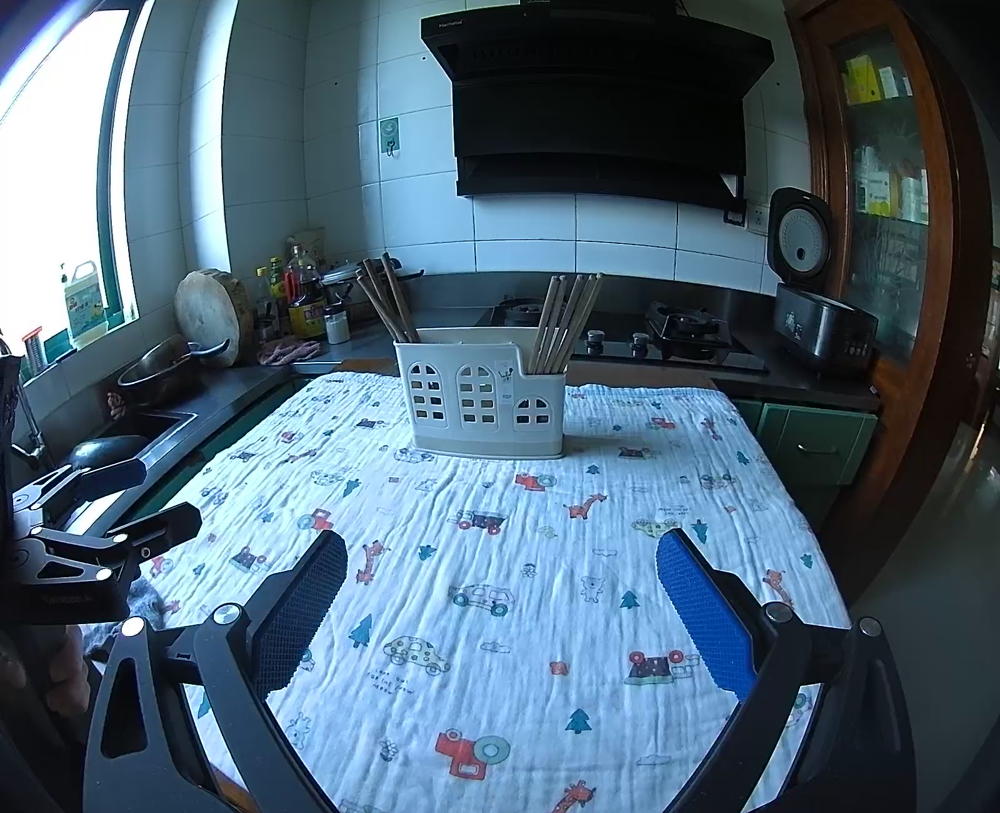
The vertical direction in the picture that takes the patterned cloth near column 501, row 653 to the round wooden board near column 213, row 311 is up.
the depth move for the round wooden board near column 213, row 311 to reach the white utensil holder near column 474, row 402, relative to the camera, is closer
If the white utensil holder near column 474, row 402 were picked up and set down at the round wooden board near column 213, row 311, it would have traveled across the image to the left.
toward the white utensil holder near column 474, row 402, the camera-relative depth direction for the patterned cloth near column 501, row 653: farther
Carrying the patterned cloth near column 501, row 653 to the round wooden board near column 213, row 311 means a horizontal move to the left in the frame.
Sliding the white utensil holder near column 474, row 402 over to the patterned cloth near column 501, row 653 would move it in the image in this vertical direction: down.
